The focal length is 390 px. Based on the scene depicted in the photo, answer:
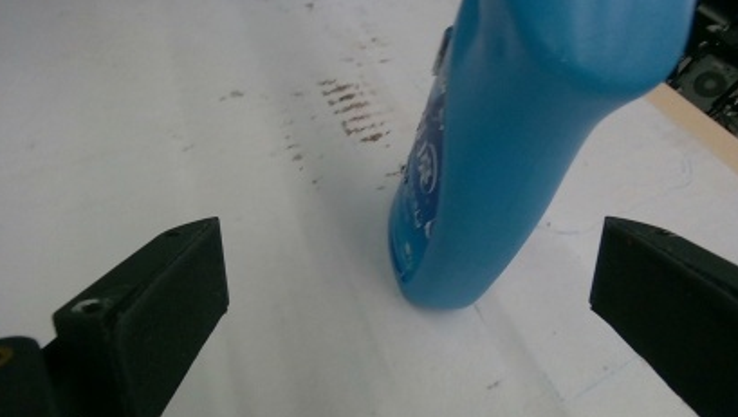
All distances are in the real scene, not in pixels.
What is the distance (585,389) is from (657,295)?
14.2 centimetres

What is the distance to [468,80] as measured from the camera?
0.123 m

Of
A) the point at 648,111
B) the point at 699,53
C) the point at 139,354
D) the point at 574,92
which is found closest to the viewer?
the point at 139,354

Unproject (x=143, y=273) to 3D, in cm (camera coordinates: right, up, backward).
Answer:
(-4.0, -1.1, -6.9)

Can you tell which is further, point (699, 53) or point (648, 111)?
point (699, 53)

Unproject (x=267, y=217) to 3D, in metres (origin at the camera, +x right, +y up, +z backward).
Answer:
(-0.057, -0.005, -0.224)

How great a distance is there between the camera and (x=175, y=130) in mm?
254

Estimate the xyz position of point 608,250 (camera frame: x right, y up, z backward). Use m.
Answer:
(0.056, -0.010, -0.090)

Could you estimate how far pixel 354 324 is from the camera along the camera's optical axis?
19.5 cm

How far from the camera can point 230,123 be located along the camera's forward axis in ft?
0.867

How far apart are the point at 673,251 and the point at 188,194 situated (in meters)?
0.223

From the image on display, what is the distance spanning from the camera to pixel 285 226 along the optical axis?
223mm

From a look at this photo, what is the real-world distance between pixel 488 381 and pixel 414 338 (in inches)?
1.57

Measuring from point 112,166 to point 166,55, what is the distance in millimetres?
113

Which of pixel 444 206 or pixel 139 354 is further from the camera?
pixel 444 206

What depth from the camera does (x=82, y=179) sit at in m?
0.223

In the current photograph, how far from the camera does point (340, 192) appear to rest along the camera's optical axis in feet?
0.795

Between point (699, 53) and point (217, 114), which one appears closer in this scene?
point (217, 114)

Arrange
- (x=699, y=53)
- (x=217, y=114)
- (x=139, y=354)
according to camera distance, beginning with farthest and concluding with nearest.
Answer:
(x=699, y=53)
(x=217, y=114)
(x=139, y=354)

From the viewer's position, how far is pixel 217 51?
30.9 centimetres

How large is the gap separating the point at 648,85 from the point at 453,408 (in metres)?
0.150

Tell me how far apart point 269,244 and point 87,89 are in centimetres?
17.7

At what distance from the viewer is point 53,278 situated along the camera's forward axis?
0.619ft
